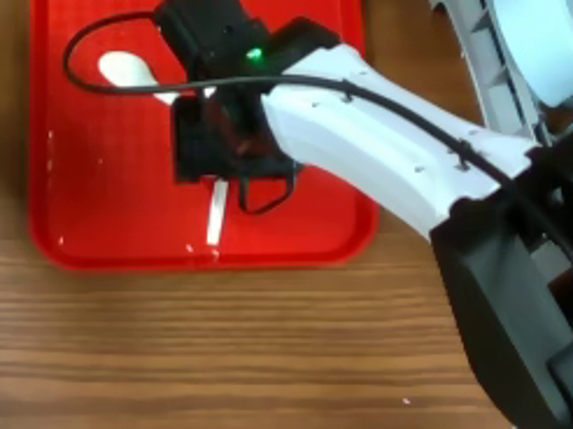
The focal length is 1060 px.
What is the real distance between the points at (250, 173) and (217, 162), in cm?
2.7
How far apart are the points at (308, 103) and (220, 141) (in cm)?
18.8
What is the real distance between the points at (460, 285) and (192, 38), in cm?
31.2
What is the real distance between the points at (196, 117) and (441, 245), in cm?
37.4
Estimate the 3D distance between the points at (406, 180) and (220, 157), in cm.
29.5
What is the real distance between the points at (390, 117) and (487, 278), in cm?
12.3
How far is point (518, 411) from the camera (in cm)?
51.4
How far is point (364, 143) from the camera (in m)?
0.565
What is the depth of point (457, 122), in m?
0.544
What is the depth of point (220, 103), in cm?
66.4
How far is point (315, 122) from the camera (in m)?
0.605
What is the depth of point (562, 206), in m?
0.519
